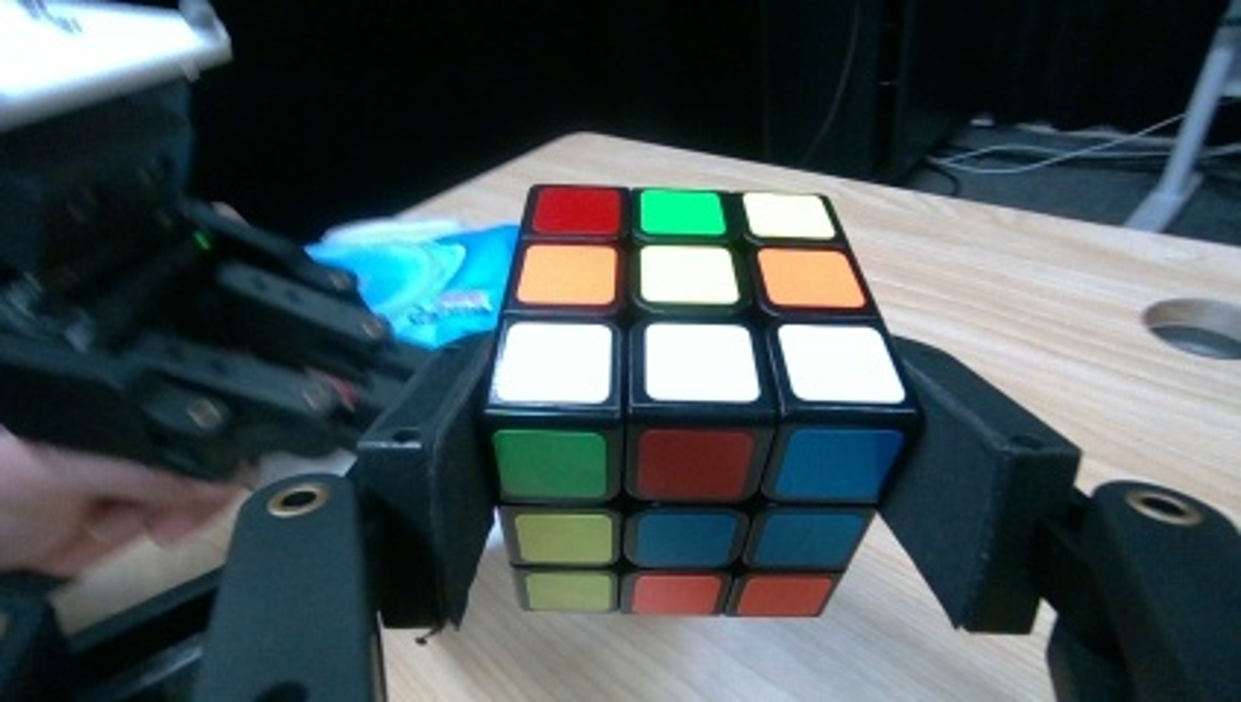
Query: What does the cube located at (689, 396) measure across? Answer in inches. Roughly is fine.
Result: Something like 2 in.
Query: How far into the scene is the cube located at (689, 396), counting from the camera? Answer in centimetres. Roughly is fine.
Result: Roughly 7 cm from the viewpoint.
